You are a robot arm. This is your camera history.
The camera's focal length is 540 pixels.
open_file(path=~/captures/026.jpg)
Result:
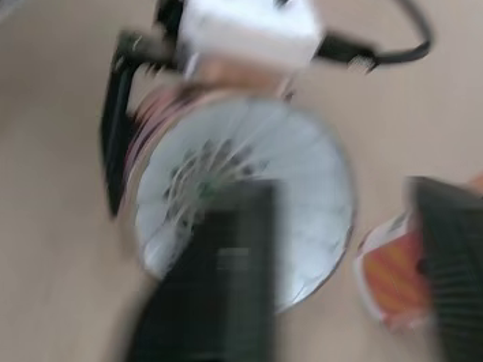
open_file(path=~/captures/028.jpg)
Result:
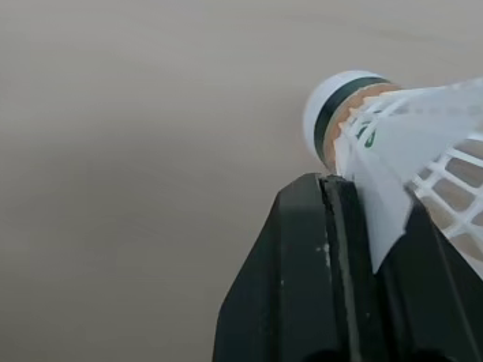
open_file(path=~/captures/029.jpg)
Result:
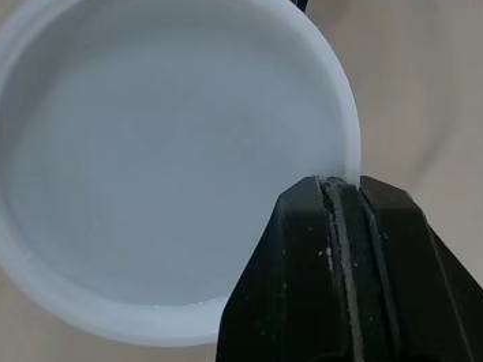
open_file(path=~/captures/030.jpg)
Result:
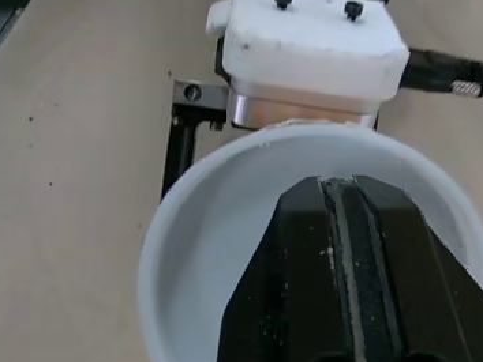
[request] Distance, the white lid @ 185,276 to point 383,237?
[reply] About 2.1 inches
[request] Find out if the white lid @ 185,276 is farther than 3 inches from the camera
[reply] Yes
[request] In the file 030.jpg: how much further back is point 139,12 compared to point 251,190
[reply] About 5.1 inches
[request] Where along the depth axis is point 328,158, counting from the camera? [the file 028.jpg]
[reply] About 4.5 inches
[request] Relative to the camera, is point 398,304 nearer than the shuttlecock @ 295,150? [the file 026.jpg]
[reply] No
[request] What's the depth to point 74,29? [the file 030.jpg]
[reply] About 9.7 inches
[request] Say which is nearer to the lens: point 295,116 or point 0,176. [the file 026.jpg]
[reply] Point 295,116
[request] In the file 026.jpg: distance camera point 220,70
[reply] About 7.1 inches
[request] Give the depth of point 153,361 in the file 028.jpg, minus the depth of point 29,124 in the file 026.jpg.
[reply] -8.0 inches
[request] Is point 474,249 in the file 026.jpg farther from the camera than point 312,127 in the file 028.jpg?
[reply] No
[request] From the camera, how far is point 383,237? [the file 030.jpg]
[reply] About 2.7 inches
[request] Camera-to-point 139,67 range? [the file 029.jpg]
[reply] About 3.9 inches
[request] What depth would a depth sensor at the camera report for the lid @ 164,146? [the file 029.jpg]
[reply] About 4.1 inches
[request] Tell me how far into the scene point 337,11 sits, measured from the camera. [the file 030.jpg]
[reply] About 6.3 inches
